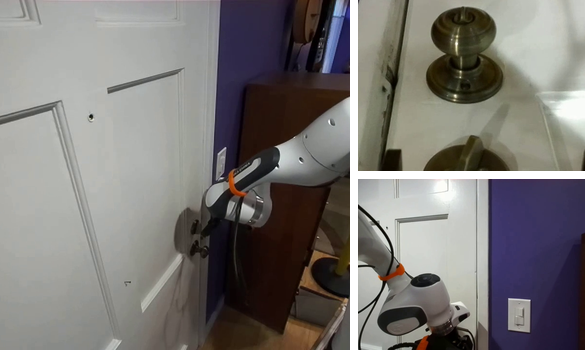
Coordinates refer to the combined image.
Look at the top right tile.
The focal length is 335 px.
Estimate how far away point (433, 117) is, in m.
0.274
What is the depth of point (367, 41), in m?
0.320
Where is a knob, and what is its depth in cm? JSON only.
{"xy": [463, 39], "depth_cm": 25.7}
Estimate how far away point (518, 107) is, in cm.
27.8
